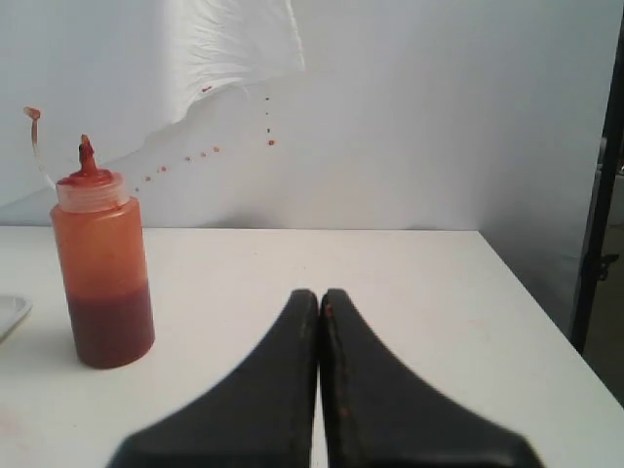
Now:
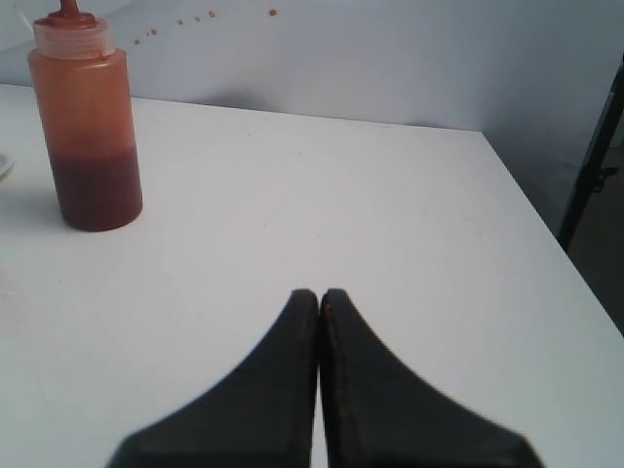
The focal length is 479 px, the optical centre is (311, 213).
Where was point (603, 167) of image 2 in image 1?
[603, 254]
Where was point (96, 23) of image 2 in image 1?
[112, 179]
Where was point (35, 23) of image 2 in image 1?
[58, 184]
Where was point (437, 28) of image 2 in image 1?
[420, 144]
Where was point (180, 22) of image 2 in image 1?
[188, 159]
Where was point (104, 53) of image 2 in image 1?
[120, 203]
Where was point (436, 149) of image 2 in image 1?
[435, 253]
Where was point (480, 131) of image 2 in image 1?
[476, 230]
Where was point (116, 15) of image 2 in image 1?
[129, 157]
